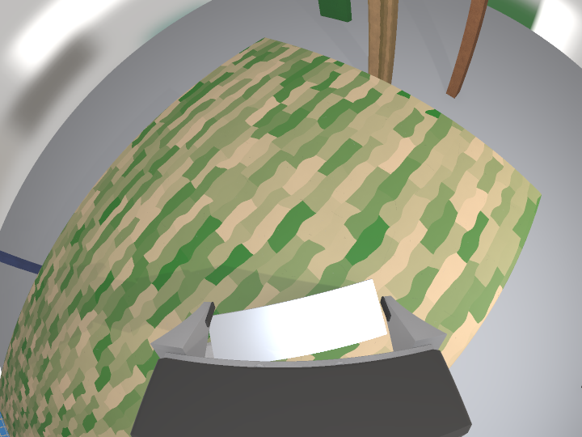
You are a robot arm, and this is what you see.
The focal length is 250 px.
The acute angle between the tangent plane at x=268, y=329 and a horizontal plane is 0 degrees.
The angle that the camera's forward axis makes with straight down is 24 degrees.
